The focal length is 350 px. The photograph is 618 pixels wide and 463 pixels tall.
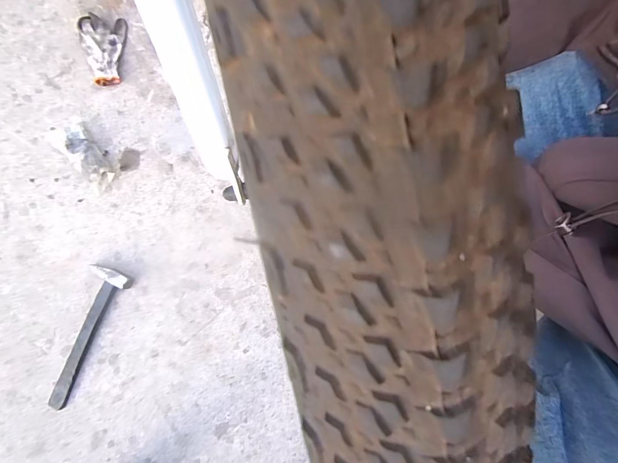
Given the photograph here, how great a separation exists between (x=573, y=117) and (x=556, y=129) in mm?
19

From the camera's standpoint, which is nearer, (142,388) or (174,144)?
(142,388)

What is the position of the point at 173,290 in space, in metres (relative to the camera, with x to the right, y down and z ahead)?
(-0.268, 0.117, 0.684)

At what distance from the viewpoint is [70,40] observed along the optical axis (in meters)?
0.764

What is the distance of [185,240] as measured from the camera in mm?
697

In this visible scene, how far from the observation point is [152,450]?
62.9 cm

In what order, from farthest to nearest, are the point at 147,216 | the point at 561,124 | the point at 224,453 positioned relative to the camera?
the point at 147,216
the point at 224,453
the point at 561,124

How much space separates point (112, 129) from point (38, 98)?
0.176 m

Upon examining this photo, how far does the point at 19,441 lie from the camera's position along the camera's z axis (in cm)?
62.3

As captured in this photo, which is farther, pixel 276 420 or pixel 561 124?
pixel 276 420

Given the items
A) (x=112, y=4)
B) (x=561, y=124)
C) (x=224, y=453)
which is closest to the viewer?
(x=561, y=124)

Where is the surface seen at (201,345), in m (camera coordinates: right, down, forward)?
(-0.208, 0.220, 0.665)

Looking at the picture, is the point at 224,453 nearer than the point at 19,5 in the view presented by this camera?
Yes

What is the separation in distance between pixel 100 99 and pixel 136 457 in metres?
0.718

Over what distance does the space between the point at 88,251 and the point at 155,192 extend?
17.1 cm

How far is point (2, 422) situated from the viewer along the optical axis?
62.8 centimetres

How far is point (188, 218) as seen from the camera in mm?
703

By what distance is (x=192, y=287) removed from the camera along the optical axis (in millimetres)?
686

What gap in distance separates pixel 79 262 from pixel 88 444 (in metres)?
0.335

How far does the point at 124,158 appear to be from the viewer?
2.383 feet

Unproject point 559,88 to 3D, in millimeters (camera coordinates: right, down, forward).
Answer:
(300, -172, 414)

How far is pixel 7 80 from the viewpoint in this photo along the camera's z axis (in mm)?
743

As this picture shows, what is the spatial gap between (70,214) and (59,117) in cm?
21.5
